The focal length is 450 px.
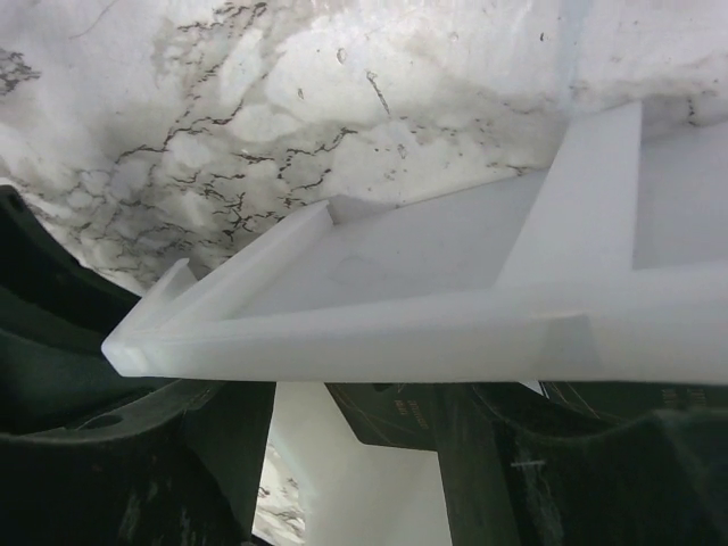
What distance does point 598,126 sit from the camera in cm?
9.6

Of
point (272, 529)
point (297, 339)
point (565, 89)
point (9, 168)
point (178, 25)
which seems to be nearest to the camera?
point (297, 339)

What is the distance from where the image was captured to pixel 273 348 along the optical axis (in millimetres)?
82

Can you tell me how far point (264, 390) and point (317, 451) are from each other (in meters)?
0.085

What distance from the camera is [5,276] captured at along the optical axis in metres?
0.170

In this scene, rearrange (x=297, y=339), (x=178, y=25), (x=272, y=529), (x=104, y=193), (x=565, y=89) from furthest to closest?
(x=272, y=529), (x=104, y=193), (x=178, y=25), (x=565, y=89), (x=297, y=339)

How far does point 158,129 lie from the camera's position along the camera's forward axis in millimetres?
171

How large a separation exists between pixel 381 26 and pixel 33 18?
148mm

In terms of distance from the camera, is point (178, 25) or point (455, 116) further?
point (178, 25)

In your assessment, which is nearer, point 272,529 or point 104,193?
point 104,193

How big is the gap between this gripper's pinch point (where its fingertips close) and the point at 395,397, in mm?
46

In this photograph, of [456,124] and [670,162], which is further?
[456,124]

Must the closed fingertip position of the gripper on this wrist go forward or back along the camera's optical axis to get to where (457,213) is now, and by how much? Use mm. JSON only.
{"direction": "back", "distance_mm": 34}

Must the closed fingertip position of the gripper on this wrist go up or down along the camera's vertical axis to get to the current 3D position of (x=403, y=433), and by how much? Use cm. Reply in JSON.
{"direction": "down", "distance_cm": 4.8}

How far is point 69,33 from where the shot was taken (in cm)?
16.6

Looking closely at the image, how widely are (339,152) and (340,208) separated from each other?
2.0 cm

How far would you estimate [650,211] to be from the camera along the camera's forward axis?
7.6 cm

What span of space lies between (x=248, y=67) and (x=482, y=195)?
83 mm

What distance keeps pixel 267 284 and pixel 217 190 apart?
0.227 ft

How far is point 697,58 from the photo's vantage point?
90 millimetres

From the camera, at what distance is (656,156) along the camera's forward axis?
9.4cm

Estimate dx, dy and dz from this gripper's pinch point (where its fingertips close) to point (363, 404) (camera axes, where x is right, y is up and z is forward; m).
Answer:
(0.004, -0.036, 0.044)

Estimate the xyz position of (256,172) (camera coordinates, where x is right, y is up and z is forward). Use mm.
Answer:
(-40, 37, 160)

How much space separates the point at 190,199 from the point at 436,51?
0.392 feet

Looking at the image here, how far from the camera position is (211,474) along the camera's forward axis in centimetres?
8.8

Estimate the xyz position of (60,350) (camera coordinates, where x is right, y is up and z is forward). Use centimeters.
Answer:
(-9.9, -2.4, 14.2)

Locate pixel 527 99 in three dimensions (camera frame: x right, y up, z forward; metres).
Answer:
(0.039, 0.043, 0.108)
